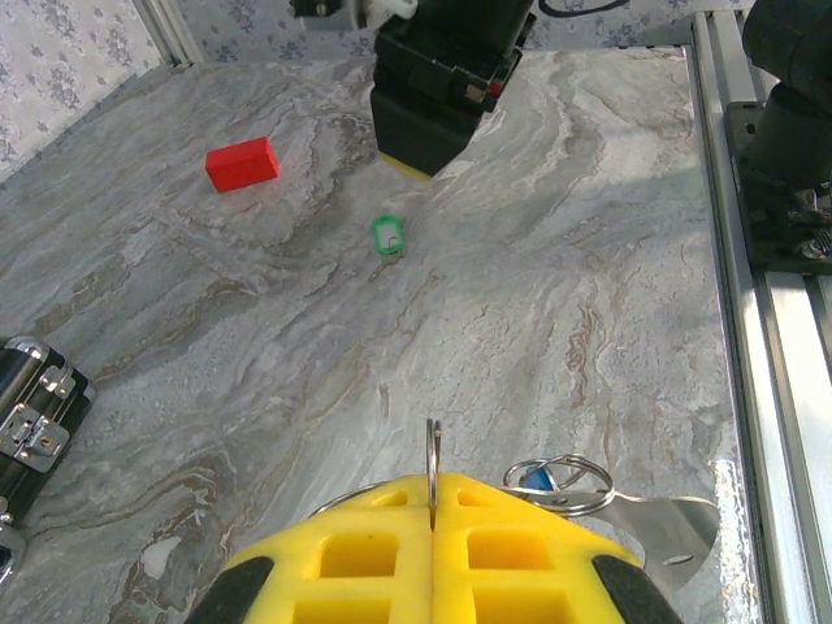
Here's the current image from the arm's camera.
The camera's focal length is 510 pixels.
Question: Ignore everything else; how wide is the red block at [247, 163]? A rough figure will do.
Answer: Somewhere near 39 mm.

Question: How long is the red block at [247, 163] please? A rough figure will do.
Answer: Roughly 64 mm at its longest.

